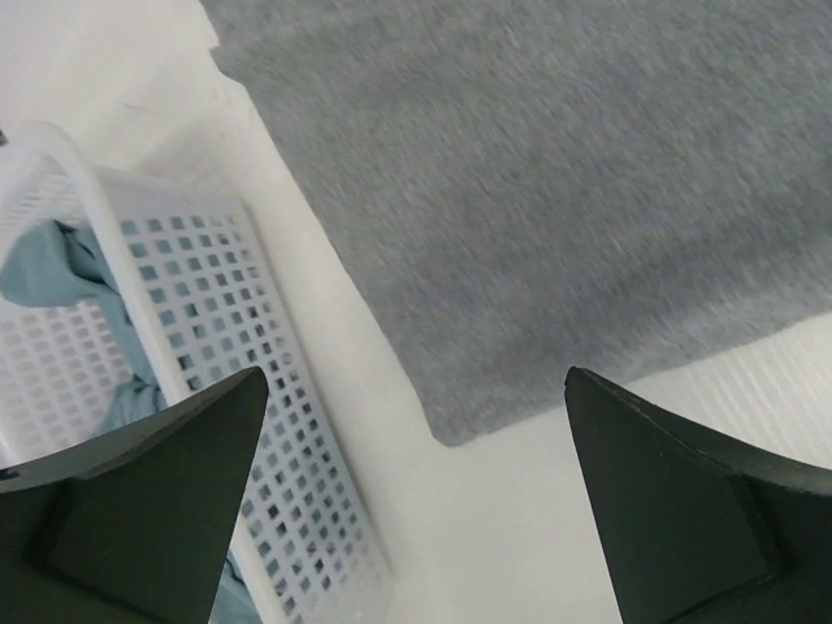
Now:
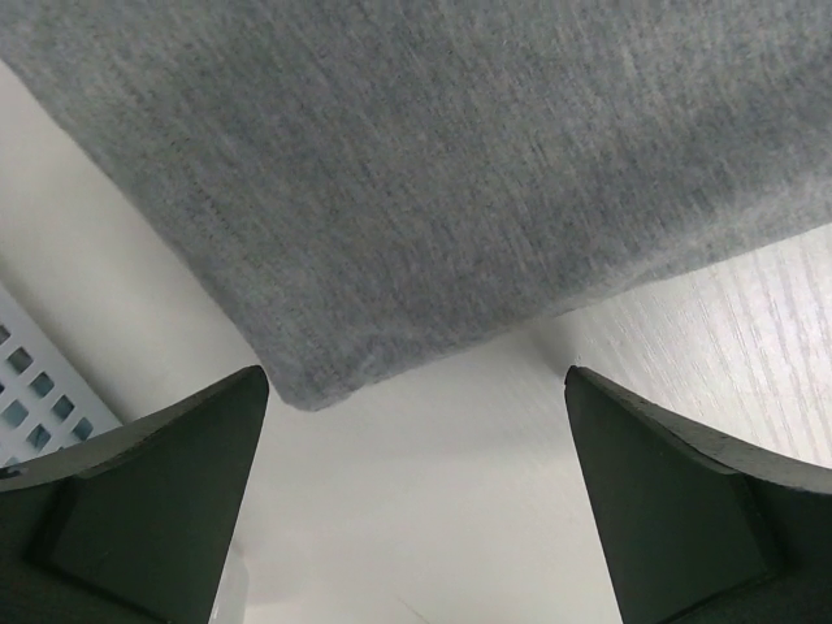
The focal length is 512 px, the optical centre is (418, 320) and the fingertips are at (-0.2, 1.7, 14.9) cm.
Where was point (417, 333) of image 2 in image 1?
[512, 395]
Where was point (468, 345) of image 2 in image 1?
[542, 405]
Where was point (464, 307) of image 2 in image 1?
[537, 378]
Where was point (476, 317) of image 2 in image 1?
[544, 384]
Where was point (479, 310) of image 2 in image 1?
[545, 379]
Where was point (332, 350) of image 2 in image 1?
[465, 405]
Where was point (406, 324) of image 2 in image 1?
[506, 388]
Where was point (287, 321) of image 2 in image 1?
[441, 384]
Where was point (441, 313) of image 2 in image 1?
[525, 382]
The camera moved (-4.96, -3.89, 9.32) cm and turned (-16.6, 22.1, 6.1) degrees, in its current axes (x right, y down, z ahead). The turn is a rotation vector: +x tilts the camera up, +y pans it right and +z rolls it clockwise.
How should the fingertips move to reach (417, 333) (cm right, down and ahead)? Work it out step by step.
Match in image 1: (512, 395)
Lens distortion: small
Without the rotation = (512, 395) rotated by (16.6, -22.1, -6.1) degrees = (310, 244)
Disparity in x = 310 − 417 = -107 px
Pixels from centre = 310 − 418 = -108 px
Depth = (focal length × move right − pixels from centre × move ahead) ÷ disparity = (512 × (-4.96) − (-108) × 9.32) ÷ (-107) = (-2539.52 − (-1006.56)) ÷ (-107) = -1532.96 ÷ (-107) = 14.3 cm
Right of the camera = (x − centre x) × depth ÷ focal length = (417 − 418) × 14.3 ÷ 512 = 0.0 cm
Down from the camera = (y − centre y) × depth ÷ focal length = (333 − 320) × 14.3 ÷ 512 = 0.4 cm
From the fingertips = (right, down, depth) − fingertips = (0.0, 0.4, 14.3) − (-0.2, 1.7, 14.9) = (0.2, -1.3, -0.6) cm
Is that point where the fingertips would close? maybe
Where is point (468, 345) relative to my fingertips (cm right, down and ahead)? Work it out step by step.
Match in image 1: (542, 405)
Lens distortion: small
Without the rotation = (542, 405) rotated by (16.6, -22.1, -6.1) degrees = (341, 251)
Disparity in x = 341 − 468 = -127 px
Pixels from centre = 341 − 418 = -77 px
Depth = (focal length × move right − pixels from centre × move ahead) ÷ disparity = (512 × (-4.96) − (-77) × 9.32) ÷ (-127) = (-2539.52 − (-717.64)) ÷ (-127) = -1821.88 ÷ (-127) = 14.3 cm
Right of the camera = (x − centre x) × depth ÷ focal length = (468 − 418) × 14.3 ÷ 512 = 1.4 cm
Down from the camera = (y − centre y) × depth ÷ focal length = (345 − 320) × 14.3 ÷ 512 = 0.7 cm
From the fingertips = (right, down, depth) − fingertips = (1.4, 0.7, 14.3) − (-0.2, 1.7, 14.9) = (1.6, -1.0, -0.6) cm
Is that point where the fingertips would close? maybe
